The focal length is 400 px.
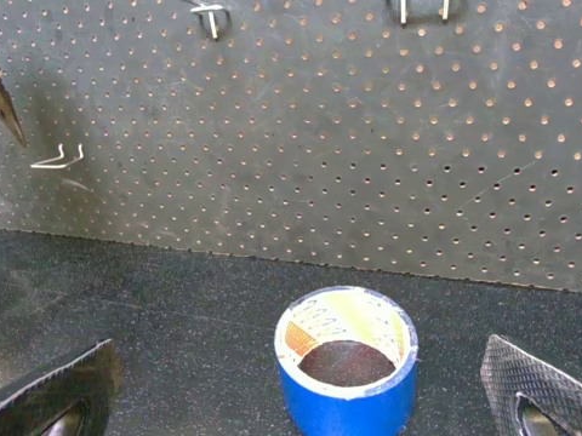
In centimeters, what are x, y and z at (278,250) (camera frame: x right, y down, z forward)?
(-1.3, 3.3, 41.0)

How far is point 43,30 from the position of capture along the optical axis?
395mm

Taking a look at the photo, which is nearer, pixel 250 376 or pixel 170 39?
pixel 250 376

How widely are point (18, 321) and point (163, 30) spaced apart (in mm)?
296

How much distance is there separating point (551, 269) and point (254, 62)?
306 millimetres

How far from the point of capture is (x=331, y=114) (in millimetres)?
336

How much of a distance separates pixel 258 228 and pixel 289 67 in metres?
0.159

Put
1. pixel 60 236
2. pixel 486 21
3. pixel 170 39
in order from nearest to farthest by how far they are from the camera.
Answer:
pixel 486 21 → pixel 170 39 → pixel 60 236

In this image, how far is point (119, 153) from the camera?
42.5 centimetres

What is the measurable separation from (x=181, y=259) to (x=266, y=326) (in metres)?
0.146

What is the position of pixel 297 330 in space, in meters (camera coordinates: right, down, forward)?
(0.005, 0.078, 0.273)

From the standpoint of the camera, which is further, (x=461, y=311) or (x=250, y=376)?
(x=461, y=311)

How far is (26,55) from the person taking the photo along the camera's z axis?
413 mm

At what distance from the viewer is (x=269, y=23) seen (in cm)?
32.2

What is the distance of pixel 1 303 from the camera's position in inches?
15.54

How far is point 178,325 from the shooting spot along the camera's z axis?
343mm

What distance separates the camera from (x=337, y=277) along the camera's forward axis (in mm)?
378

